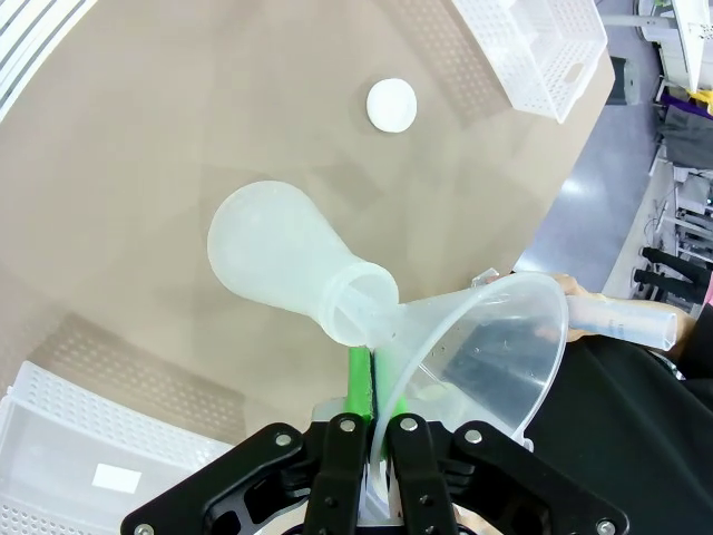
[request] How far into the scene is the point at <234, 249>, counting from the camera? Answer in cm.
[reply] 30.4
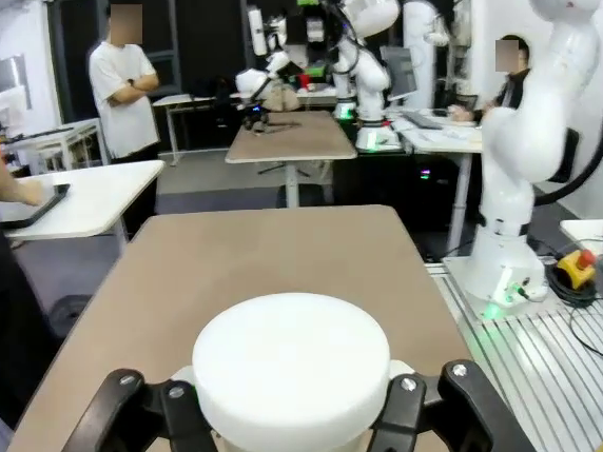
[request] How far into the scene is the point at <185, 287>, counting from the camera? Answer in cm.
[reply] 62.9
